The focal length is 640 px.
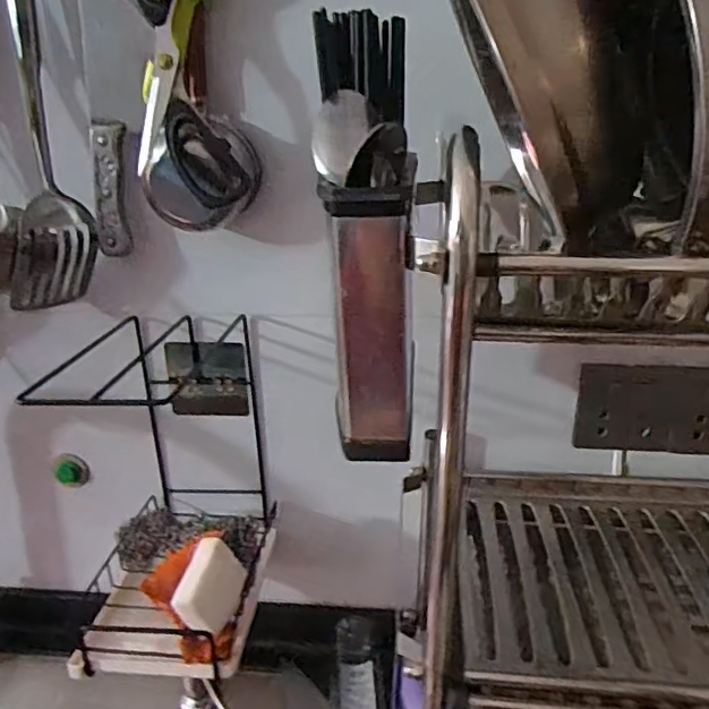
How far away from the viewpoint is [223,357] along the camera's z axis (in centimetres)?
62.5

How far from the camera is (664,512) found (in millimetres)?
580

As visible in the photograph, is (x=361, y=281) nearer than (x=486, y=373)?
Yes

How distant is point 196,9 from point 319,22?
205 millimetres

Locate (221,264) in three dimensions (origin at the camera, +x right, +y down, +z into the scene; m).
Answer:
(-0.122, -0.083, 0.581)

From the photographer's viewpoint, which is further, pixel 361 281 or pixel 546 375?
pixel 546 375

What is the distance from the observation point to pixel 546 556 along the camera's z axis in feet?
1.75

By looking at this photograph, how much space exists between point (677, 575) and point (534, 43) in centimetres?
42.3

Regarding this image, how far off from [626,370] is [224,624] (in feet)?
1.35

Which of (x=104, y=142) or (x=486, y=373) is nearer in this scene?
(x=104, y=142)

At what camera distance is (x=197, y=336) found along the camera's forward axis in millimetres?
613

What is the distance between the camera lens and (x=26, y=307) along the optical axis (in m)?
0.57

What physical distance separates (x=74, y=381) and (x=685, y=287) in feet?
1.52

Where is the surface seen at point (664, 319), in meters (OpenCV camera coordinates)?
(0.199, -0.023, 0.416)

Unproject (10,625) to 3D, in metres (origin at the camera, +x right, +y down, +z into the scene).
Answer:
(-0.376, 0.296, 0.698)

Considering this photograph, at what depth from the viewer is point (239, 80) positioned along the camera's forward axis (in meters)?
0.52

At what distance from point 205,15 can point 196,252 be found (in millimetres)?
196

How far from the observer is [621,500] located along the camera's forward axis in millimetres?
599

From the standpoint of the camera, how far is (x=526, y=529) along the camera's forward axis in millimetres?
562

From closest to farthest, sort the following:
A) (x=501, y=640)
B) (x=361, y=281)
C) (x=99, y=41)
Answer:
(x=361, y=281) → (x=501, y=640) → (x=99, y=41)

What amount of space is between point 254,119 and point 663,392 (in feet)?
1.44

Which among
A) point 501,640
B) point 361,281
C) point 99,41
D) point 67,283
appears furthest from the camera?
point 67,283

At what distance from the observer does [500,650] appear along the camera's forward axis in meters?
0.45
